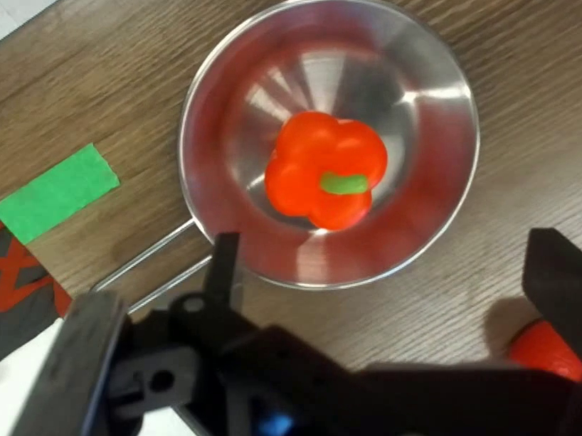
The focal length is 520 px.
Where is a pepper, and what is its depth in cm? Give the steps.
Pixel: (304, 161)
Edge pixels: (273, 149), (373, 188)
Size in the image = √((373 − 273)² + (188 − 149)²) = 107 px
True size ≈ 4.8 cm
Distance = focal length × true size / size in the image = 520 × 4.8 / 107 = 23.3 cm
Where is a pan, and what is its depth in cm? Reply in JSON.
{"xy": [432, 157], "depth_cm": 26.4}
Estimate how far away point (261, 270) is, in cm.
26.2
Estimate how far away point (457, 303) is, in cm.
30.3
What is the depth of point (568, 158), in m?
0.279
